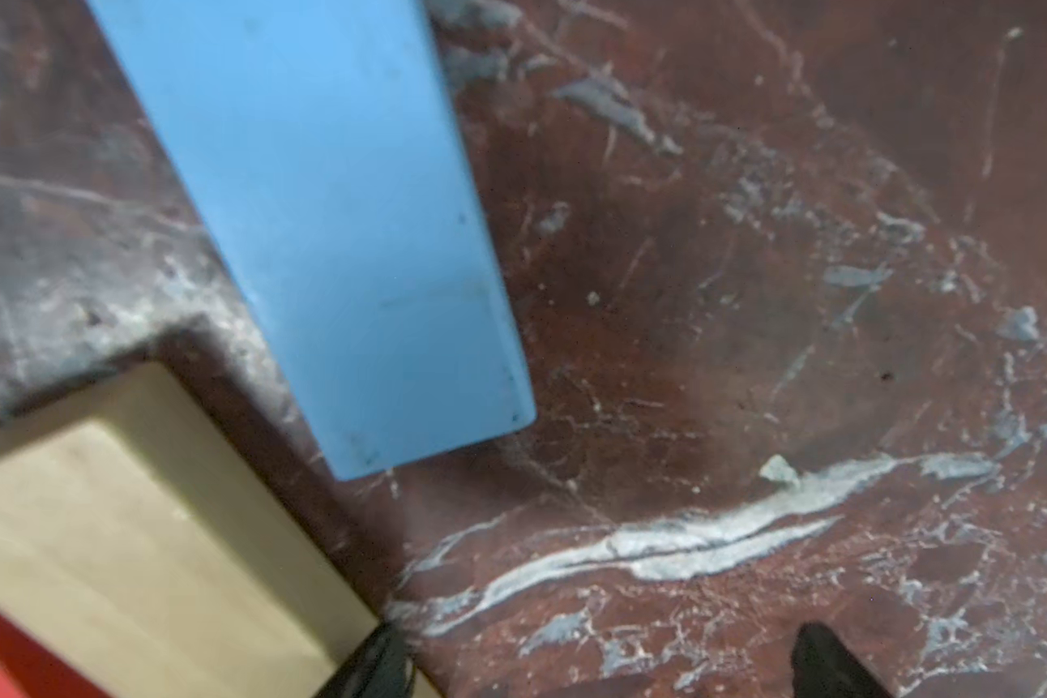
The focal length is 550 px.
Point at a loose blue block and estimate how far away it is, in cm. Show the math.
Pixel: (303, 156)
Endpoints: (195, 204), (456, 128)
Span in the image = √((456 - 195)² + (204 - 128)²) = 272 px
Actual span ≈ 2.8 cm
Distance from the camera = focal length · actual span / span in the image = 550 · 2.8 / 272 = 5.7 cm
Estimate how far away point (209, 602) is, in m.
0.08
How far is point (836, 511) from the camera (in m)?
0.12
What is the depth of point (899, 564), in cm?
13.4
